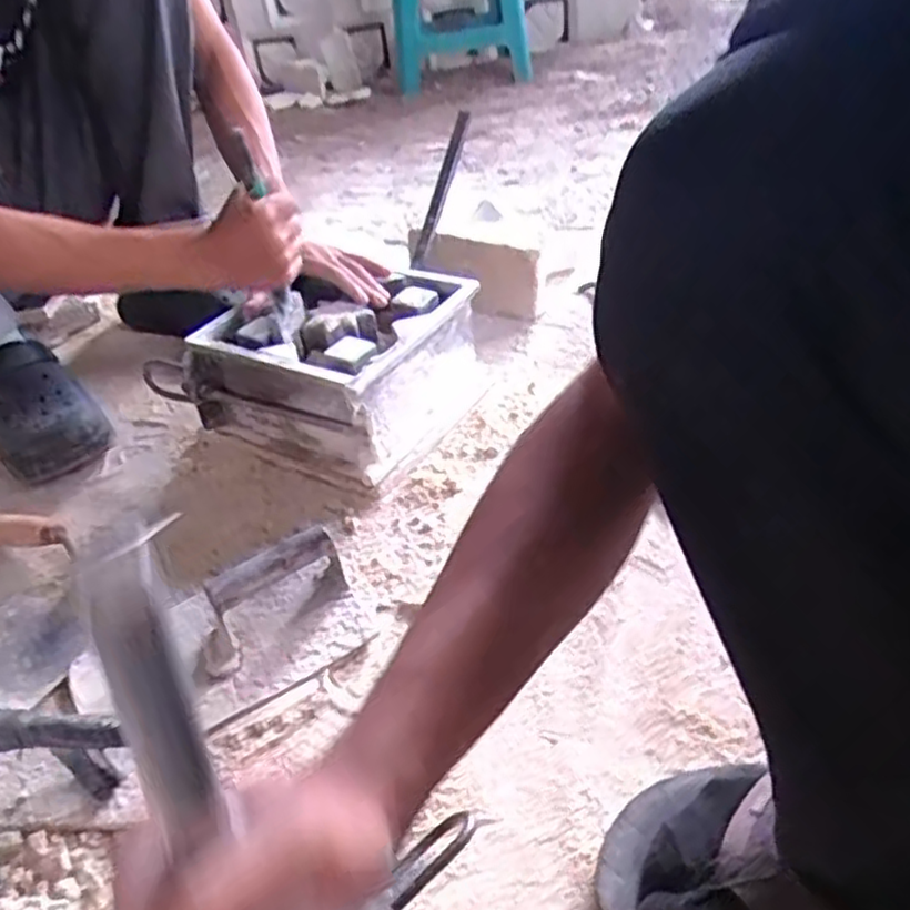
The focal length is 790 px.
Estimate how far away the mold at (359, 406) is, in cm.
88.9
